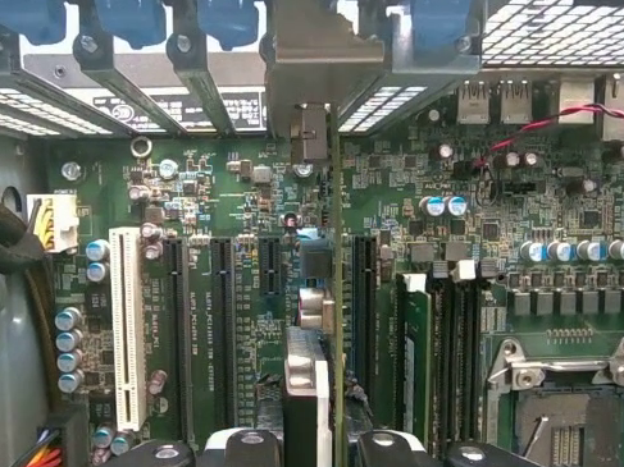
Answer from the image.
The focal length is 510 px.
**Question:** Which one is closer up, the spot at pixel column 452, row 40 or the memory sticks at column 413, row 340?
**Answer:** spot at pixel column 452, row 40

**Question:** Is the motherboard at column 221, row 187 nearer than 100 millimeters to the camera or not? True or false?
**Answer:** false

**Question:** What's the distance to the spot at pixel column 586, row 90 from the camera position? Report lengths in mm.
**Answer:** 200

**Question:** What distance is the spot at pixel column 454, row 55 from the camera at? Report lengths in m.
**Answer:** 0.113

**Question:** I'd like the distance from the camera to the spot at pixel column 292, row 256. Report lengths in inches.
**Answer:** 8.7

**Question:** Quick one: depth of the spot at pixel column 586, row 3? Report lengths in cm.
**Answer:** 9.8

